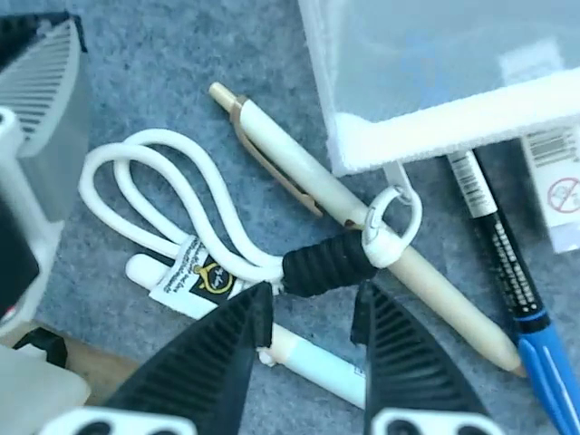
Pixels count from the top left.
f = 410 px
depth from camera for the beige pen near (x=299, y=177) around 14.8 centimetres
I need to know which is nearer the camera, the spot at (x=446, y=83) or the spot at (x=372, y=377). the spot at (x=372, y=377)
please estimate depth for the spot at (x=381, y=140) around 11.0 centimetres
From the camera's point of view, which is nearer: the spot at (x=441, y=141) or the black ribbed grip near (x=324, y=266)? the spot at (x=441, y=141)
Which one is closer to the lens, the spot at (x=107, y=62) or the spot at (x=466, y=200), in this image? the spot at (x=466, y=200)
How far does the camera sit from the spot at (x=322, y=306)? around 15.6 centimetres
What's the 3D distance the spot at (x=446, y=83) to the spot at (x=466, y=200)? around 3.9 centimetres
